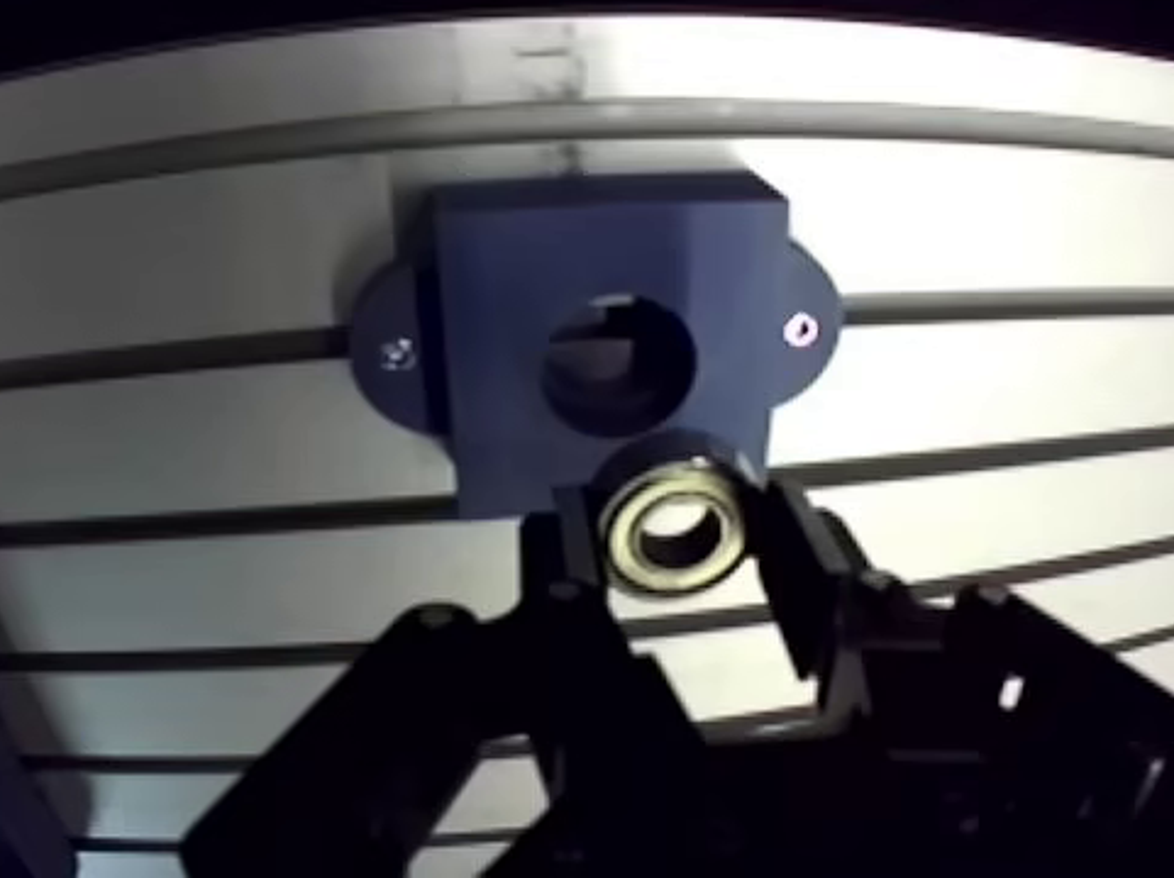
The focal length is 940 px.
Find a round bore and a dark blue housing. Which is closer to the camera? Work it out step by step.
Round bore: at (613, 364), depth: about 22.7 cm
Dark blue housing: at (572, 291), depth: about 19.4 cm
Compare the depths: 19.4 < 22.7
Closer to the camera: dark blue housing
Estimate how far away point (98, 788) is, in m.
0.297
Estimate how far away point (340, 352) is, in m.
0.229
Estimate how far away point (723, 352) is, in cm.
20.3
